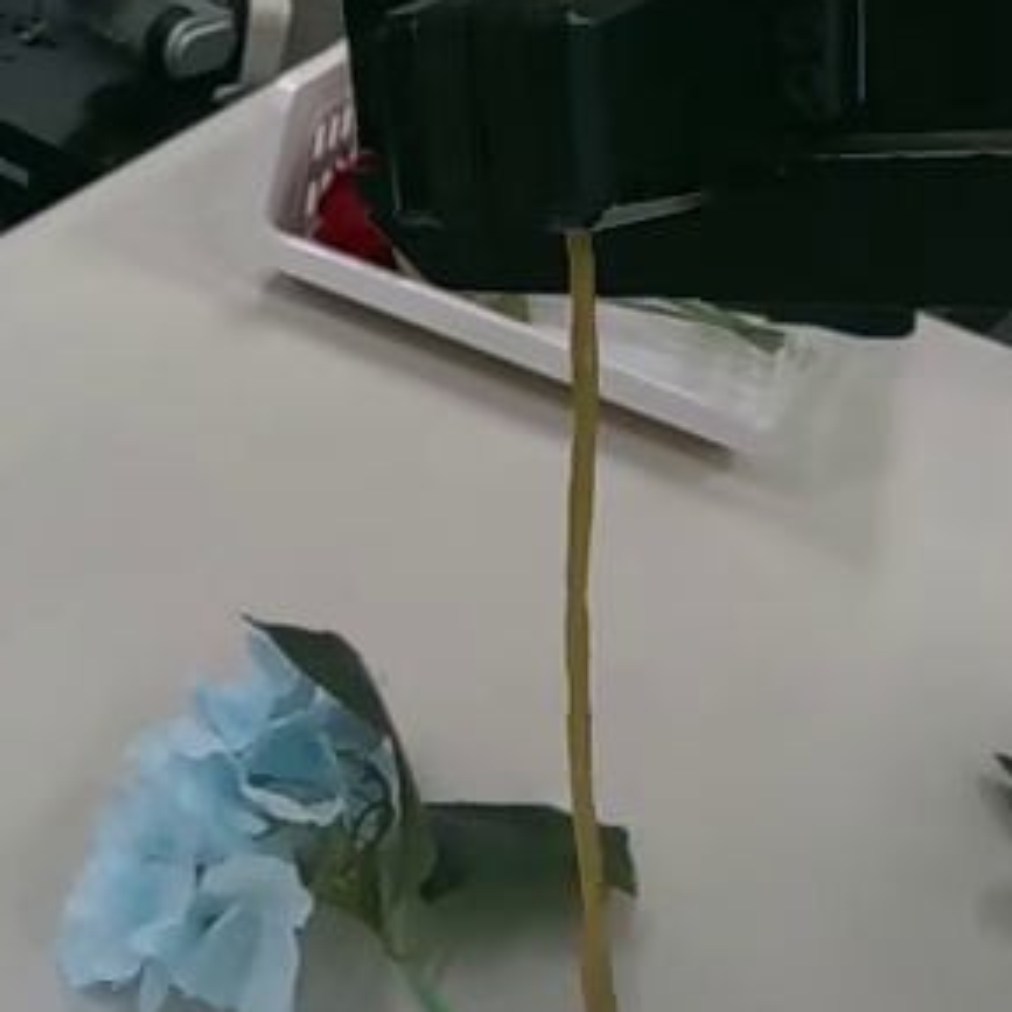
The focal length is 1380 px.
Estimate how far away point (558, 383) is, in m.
0.84
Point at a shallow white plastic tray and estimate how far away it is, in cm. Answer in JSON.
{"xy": [681, 383], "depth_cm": 86.8}
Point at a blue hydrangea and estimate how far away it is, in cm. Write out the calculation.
Pixel: (208, 859)
Opposite edges: (176, 988), (299, 675)
Apparent span = √((299 − 176)² + (988 − 675)²) = 336 px
True span ≈ 9.8 cm
Depth = focal length × true span ÷ apparent span = 1380 × 9.8 ÷ 336 = 40.3 cm
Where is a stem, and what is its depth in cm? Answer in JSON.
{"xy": [428, 999], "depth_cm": 45.3}
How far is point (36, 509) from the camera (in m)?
0.62
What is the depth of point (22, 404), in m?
0.68
